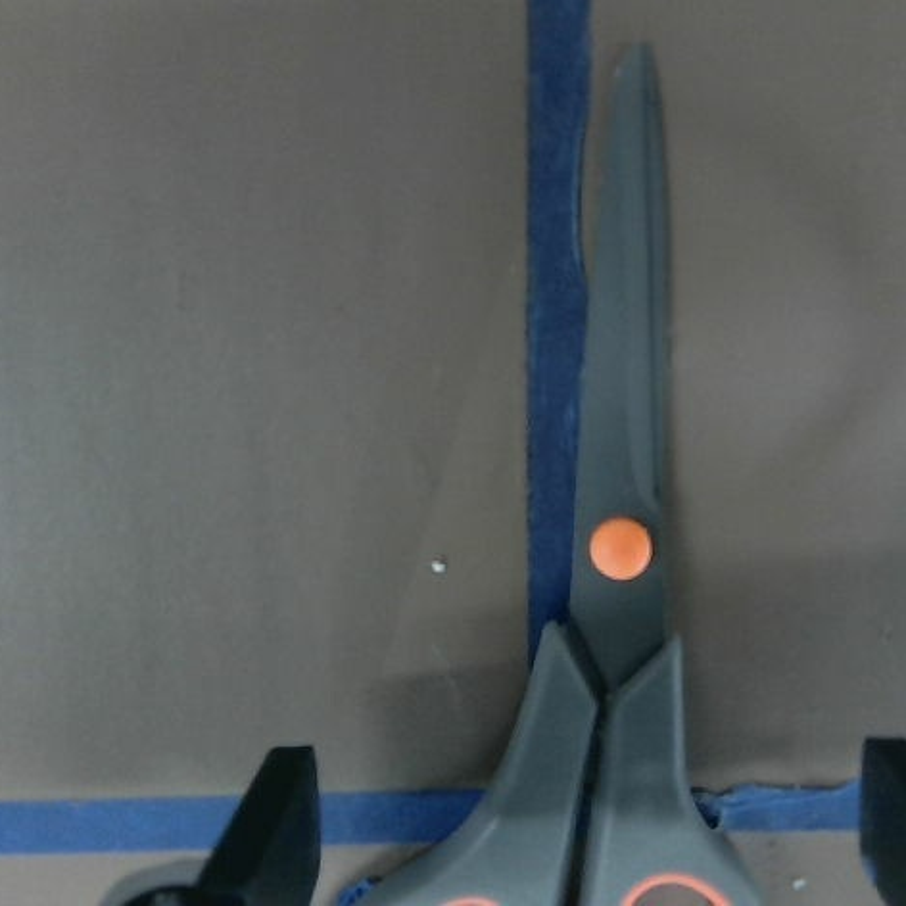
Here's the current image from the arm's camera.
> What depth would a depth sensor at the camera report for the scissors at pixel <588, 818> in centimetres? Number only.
15.6
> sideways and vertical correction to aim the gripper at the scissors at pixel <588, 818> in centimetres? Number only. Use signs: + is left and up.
-0.1, -0.7
